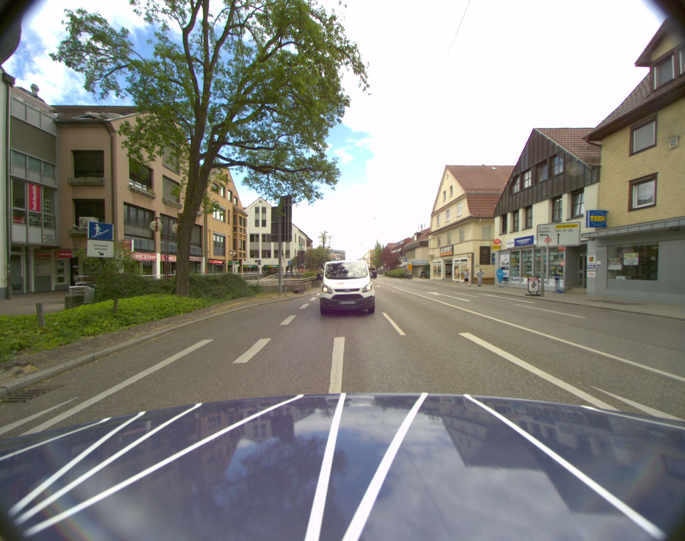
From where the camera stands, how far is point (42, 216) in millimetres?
15180

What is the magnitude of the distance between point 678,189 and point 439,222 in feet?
84.2

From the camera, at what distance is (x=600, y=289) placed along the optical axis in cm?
1291

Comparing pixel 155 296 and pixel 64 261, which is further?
pixel 64 261

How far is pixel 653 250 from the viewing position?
11986 millimetres

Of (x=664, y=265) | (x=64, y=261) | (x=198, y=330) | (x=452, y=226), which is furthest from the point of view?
(x=452, y=226)

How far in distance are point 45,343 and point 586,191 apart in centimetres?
2243

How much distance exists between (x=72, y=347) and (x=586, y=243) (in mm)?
21550

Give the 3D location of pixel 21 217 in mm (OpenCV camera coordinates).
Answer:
(-21449, -3730, 15989)

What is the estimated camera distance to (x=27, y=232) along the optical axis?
14472 millimetres

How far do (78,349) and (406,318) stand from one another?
26.9 ft

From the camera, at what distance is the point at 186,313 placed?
804 cm

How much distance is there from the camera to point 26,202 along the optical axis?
47.1 ft

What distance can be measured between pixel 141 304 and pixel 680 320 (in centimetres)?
1751

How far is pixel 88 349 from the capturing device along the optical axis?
4.86 meters

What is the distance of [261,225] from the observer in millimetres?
50761

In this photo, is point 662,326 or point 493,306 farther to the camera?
point 493,306

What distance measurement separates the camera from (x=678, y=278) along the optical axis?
9.91 metres

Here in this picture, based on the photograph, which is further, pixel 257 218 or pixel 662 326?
pixel 257 218

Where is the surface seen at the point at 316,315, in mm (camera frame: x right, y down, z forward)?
(-1033, 1612, 9221)

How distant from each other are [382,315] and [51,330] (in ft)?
28.4

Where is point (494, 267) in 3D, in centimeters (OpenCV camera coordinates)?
(1603, -59, 2567)

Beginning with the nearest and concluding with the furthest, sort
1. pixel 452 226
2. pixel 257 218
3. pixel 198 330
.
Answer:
pixel 198 330
pixel 452 226
pixel 257 218
